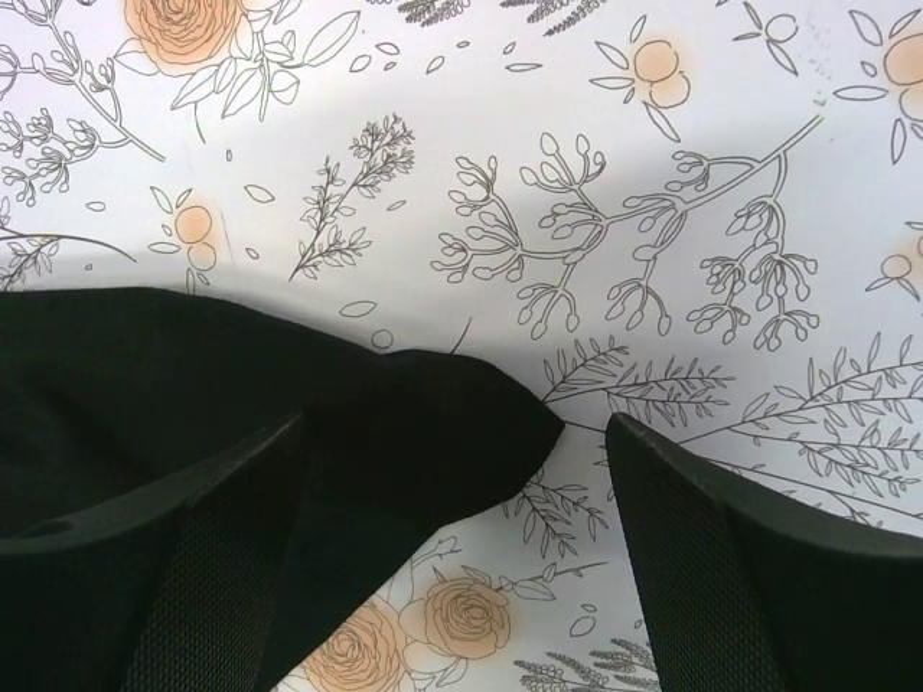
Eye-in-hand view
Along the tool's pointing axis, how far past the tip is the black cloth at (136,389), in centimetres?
1.9
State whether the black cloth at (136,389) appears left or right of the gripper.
left
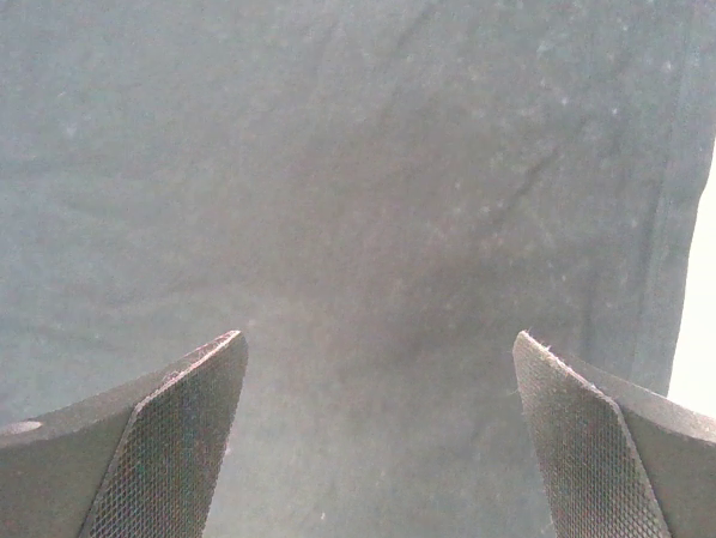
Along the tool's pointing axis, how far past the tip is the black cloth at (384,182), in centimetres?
13.4
